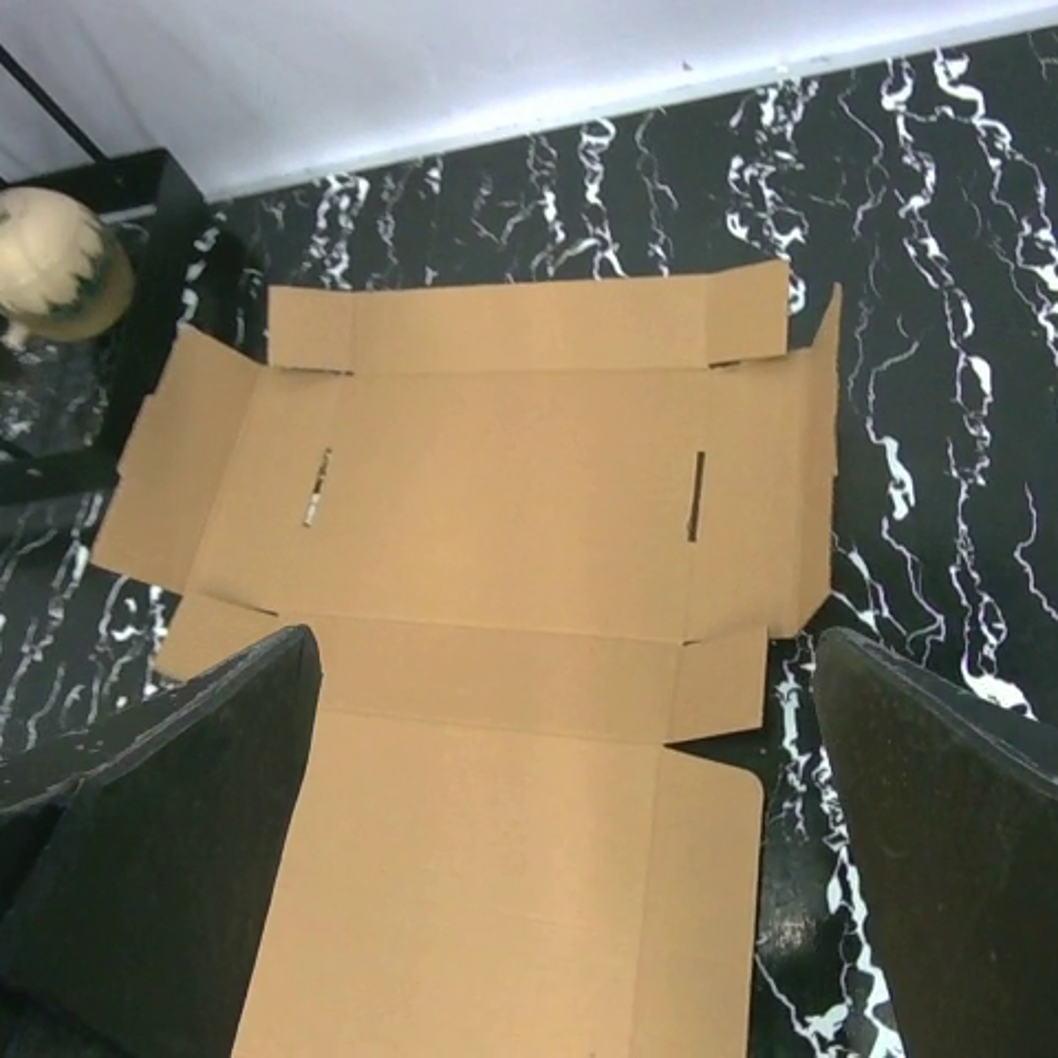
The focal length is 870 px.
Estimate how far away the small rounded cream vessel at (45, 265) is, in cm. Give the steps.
Actual size ≈ 10.6 cm
Endpoints: (36, 188), (54, 339)
Size in the image = √((54 - 36)² + (339 - 188)²) = 152 px
Distance = focal length · actual size / size in the image = 870 · 10.6 / 152 = 60.7 cm
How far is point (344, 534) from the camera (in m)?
0.559
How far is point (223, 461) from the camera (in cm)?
59.3
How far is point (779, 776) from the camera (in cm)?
43.2
